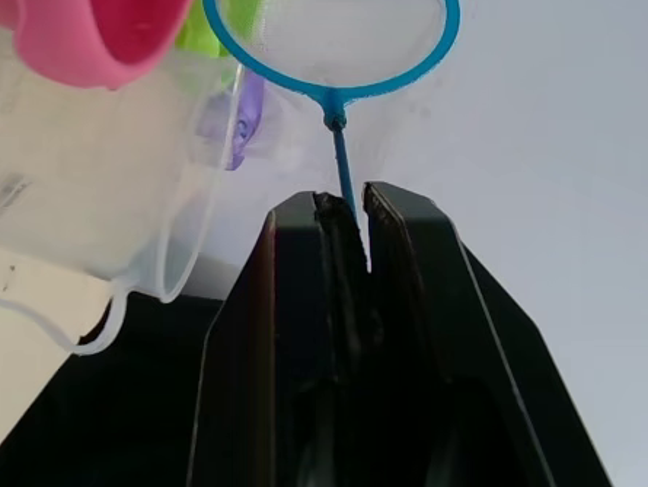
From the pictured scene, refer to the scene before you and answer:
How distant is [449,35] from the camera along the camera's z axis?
169mm

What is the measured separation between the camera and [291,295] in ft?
0.212

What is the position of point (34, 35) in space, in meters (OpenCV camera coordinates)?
(-0.059, -0.042, 0.108)

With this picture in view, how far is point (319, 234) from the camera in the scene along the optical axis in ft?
0.240

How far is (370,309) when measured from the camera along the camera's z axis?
71 mm

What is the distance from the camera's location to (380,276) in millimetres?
73

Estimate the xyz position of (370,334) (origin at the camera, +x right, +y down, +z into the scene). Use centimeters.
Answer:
(0.5, 1.1, 6.9)

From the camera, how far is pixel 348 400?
6.4 centimetres

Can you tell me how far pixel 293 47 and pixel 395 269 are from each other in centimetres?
10.8

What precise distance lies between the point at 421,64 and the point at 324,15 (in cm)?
3.3

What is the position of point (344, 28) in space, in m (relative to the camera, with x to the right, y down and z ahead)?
(0.006, -0.063, 0.164)

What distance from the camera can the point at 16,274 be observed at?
31.1cm

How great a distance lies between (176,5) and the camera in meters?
0.167

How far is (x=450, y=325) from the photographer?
6.3 cm
